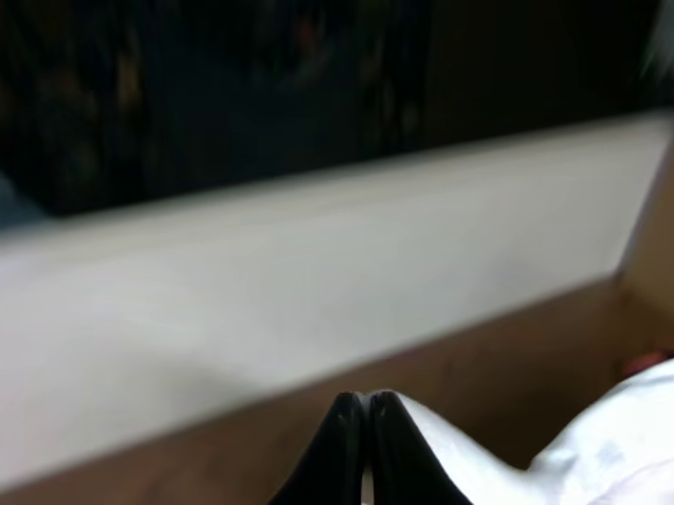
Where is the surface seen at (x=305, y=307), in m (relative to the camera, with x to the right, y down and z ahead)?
(-0.051, 0.091, 0.756)

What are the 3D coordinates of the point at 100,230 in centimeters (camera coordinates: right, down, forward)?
(-29.0, -2.7, 57.9)

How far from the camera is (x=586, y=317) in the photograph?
0.98m

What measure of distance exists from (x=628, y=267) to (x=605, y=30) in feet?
1.82

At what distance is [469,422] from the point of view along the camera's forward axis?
2.540 ft

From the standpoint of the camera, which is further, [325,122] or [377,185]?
[377,185]

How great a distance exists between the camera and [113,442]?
29.34 inches

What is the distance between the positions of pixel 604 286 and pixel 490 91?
25.38 inches

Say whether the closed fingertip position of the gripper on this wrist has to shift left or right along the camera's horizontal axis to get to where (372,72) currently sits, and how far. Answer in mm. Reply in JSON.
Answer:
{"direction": "right", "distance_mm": 44}

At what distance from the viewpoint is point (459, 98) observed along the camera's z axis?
69.6 cm

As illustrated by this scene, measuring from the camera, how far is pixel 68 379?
656 mm

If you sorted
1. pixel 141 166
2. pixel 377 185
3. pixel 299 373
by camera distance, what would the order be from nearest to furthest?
pixel 141 166 → pixel 377 185 → pixel 299 373

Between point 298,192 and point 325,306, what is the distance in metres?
0.22

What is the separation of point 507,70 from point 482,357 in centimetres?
53.4

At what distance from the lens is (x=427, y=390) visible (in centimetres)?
83.5

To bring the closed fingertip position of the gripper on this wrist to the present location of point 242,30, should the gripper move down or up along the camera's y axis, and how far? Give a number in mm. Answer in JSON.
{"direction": "up", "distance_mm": 295}

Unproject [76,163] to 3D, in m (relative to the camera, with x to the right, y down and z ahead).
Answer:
(-0.303, -0.104, 0.550)

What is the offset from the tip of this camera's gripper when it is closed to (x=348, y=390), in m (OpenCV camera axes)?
(0.018, 0.222, 0.747)

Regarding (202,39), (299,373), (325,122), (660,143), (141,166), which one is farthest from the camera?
(660,143)

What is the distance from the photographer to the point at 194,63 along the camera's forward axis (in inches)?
21.40

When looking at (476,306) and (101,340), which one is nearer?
(101,340)

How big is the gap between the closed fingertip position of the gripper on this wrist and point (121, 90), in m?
0.55

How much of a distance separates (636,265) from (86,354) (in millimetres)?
1104

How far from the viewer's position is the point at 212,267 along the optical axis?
0.65 m

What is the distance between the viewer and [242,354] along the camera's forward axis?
2.479ft

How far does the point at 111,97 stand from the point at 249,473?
563 mm

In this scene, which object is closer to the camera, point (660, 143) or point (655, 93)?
point (655, 93)
